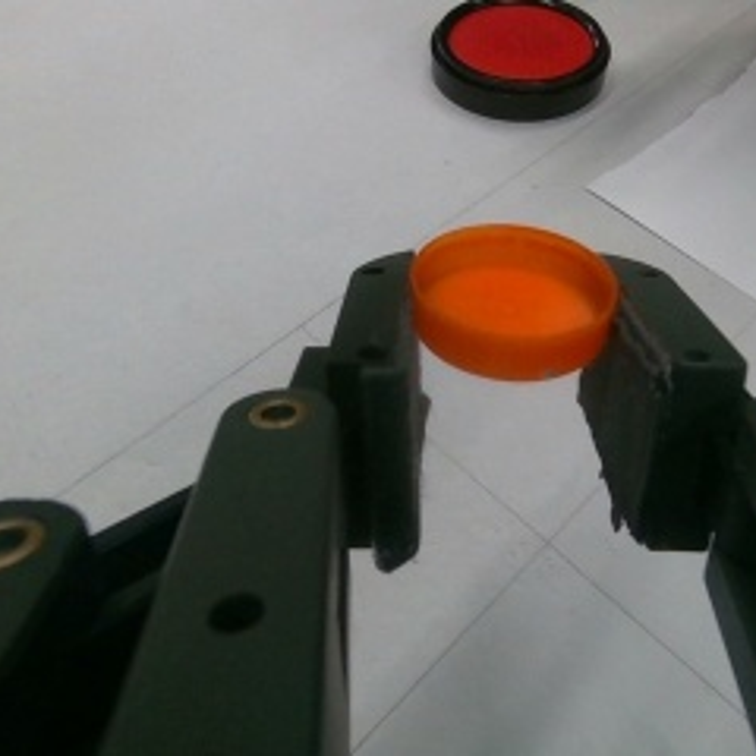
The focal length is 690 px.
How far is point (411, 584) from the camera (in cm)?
15.5
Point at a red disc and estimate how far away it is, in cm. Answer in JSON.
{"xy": [524, 42], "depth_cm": 26.1}
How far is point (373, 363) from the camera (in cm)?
8.4
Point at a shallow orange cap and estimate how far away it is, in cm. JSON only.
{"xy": [515, 291], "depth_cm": 11.2}
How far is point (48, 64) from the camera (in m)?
0.267
